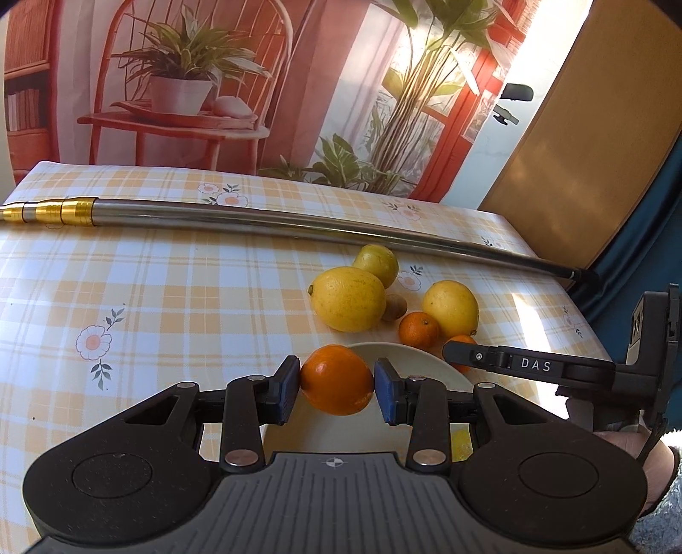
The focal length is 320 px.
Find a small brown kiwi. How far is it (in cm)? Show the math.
Pixel: (396, 304)
Opposite edges: (392, 321), (398, 294)
Apparent size = sqrt((398 - 392)^2 + (321 - 294)^2) = 28 px
Actual size: about 2.6 cm
Distance from the camera = focal length * actual size / apparent size = 320 * 2.6 / 28 = 29.7 cm
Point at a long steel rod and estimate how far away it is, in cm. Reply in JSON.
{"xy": [100, 212], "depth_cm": 24.7}
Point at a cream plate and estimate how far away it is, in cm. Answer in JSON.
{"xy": [311, 429], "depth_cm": 20.1}
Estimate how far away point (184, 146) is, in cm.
61.1
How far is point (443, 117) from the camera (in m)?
0.66
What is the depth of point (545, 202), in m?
0.59
